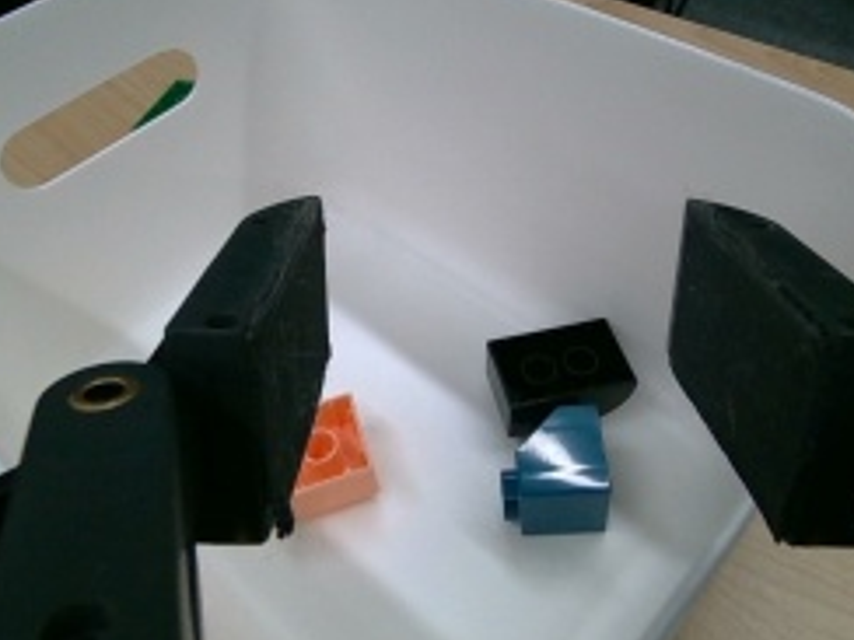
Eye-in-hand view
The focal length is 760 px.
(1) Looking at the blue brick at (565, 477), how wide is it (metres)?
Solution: 0.028 metres
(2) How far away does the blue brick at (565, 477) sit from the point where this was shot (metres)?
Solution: 0.237 metres
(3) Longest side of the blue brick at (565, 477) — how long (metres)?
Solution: 0.040 metres
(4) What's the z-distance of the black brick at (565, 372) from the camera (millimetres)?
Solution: 273 millimetres
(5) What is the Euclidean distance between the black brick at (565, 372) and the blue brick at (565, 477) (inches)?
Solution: 1.8 inches
